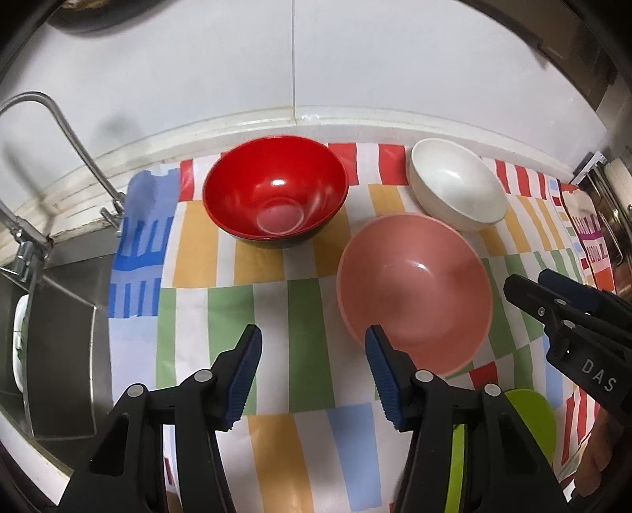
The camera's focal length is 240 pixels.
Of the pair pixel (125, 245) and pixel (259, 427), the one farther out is pixel (125, 245).
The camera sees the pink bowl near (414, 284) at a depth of 19.6cm.
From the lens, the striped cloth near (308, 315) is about 19.7cm away.
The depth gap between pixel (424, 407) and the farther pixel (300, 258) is 15.7cm.
